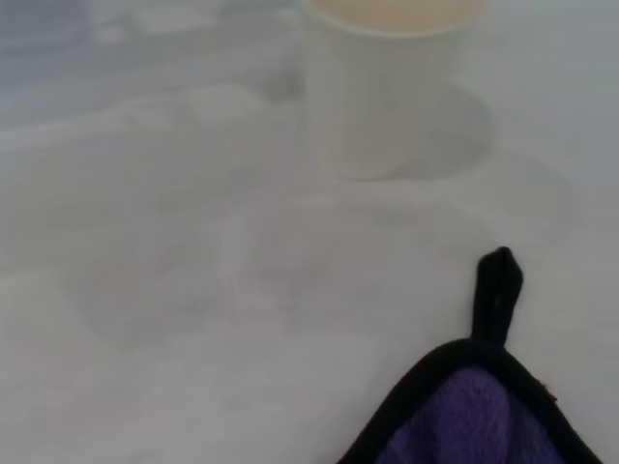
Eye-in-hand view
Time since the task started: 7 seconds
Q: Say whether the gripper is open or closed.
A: Can't tell, no gripper visible
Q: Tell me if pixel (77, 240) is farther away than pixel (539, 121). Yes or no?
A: No
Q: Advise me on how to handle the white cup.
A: Grip it gently around the sides and keep it upright so that it isn't crushed or spilled.
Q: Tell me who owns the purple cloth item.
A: Can't tell from the photo
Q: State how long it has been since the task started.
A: It has been 7 seconds since the task started.
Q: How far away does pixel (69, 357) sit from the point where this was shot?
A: 21.3 centimeters
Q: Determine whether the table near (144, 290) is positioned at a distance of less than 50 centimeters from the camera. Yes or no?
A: Yes
